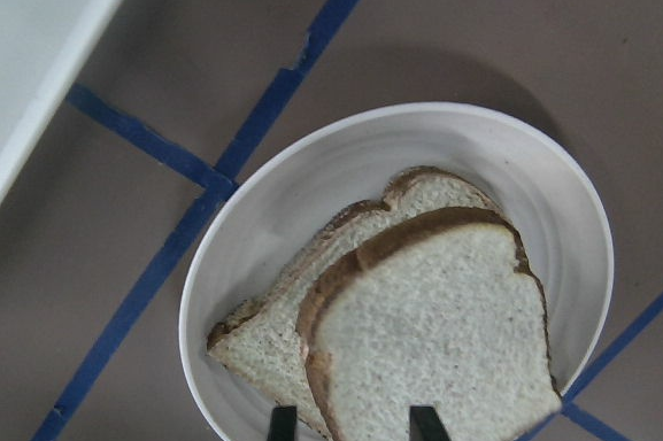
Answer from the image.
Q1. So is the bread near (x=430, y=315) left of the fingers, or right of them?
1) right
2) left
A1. 1)

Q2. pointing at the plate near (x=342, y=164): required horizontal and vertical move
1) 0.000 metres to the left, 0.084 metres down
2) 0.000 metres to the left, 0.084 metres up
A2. 2)

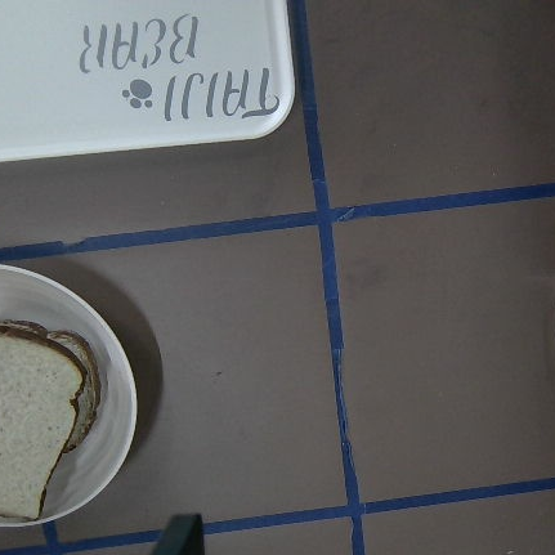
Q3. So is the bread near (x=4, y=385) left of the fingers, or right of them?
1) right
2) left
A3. 2)

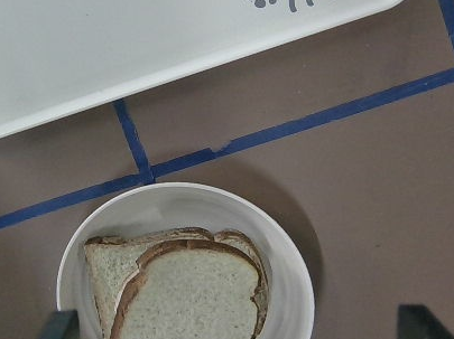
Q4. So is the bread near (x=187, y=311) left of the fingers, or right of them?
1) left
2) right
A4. 1)

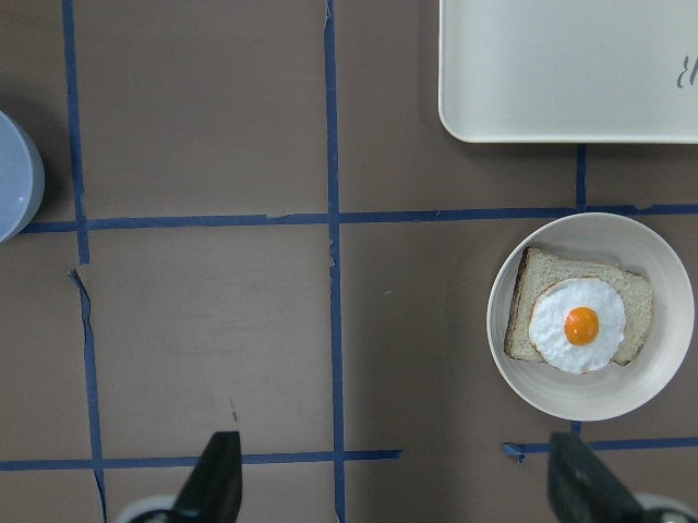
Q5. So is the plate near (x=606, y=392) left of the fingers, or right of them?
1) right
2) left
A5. 1)

